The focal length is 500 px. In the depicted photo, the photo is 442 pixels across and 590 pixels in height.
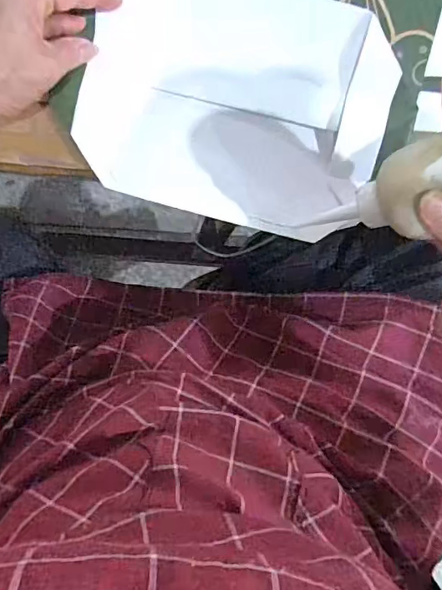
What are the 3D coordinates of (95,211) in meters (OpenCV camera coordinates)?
(-0.261, -0.173, 1.043)

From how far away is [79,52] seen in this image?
1.131 ft

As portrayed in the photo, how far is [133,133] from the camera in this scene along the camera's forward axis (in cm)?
35.2

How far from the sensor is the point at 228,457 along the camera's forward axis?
32.4 cm

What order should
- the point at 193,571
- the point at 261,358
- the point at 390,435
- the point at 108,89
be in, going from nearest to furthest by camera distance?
the point at 193,571, the point at 108,89, the point at 390,435, the point at 261,358

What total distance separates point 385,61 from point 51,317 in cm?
35.0

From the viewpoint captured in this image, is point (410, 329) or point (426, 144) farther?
point (410, 329)

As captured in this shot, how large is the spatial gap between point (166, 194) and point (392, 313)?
214mm

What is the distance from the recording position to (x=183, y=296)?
0.520 metres

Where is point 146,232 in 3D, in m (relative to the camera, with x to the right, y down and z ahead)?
(-0.161, -0.135, 1.080)

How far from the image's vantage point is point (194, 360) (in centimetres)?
41.6

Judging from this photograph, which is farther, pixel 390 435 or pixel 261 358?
pixel 261 358

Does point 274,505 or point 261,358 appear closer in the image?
point 274,505

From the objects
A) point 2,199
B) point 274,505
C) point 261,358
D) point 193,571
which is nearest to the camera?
point 193,571

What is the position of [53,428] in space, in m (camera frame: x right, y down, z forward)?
(-0.117, 0.094, 0.354)

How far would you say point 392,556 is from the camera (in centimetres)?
37.3

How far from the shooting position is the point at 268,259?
0.632m

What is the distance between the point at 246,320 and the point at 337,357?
8.9 centimetres

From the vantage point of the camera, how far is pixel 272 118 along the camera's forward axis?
37.4 centimetres

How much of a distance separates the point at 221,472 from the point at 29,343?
206 mm

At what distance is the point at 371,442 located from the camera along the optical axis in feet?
1.277

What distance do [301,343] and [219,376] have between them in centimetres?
7.8

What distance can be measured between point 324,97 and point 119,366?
0.259 meters
